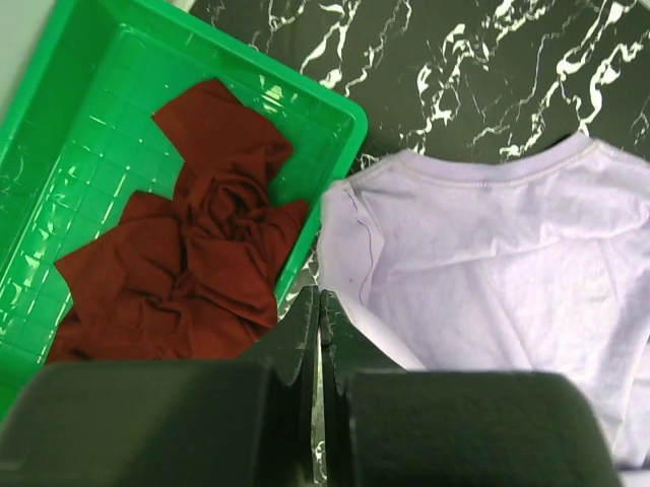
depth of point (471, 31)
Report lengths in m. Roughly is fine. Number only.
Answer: 0.38
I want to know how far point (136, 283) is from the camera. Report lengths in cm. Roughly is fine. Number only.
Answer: 35
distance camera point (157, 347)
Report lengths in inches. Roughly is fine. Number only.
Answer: 11
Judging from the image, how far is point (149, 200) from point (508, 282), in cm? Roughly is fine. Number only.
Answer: 36
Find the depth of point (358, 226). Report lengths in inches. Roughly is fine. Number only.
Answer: 14
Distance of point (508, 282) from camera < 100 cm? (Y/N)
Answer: Y
